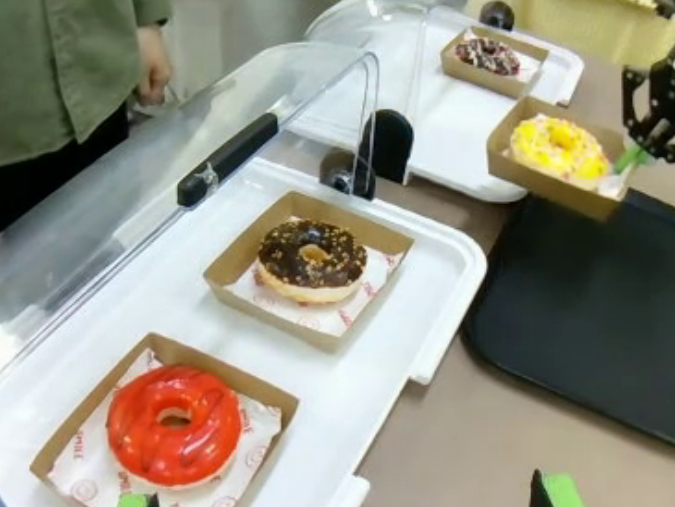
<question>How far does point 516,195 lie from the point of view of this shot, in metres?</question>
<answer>0.682 m</answer>
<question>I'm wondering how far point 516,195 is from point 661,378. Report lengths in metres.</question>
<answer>0.240 m</answer>
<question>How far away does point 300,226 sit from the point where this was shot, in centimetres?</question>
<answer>59.0 cm</answer>
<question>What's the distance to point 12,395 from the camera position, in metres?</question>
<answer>0.460 m</answer>
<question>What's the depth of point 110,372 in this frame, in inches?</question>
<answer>18.1 in</answer>
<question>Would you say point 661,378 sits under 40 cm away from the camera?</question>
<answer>no</answer>
